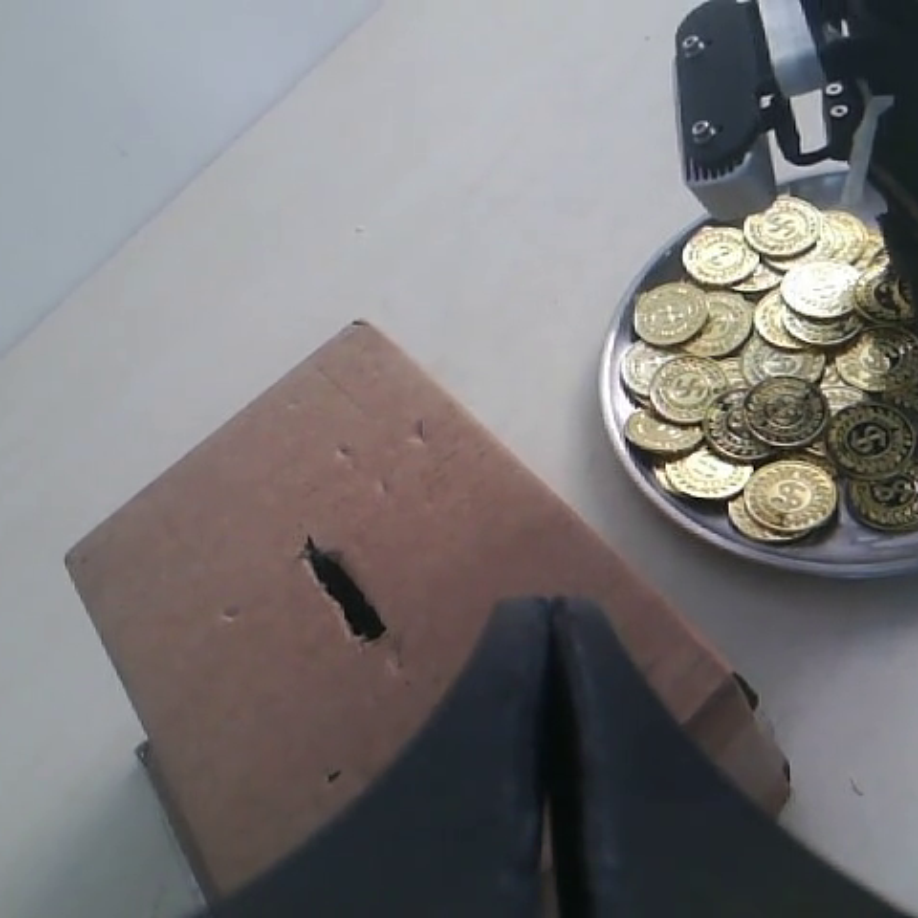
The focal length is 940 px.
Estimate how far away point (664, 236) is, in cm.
46.5
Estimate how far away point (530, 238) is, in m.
0.49
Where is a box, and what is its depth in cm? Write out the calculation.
Pixel: (274, 697)
Edge pixels: (192, 863), (599, 539)
Apparent size = sqrt((599 - 192)^2 + (863 - 539)^2) = 520 px
Real size: about 13.7 cm
Depth = focal length * real size / apparent size = 940 * 13.7 / 520 = 24.8 cm
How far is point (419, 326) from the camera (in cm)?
48.2
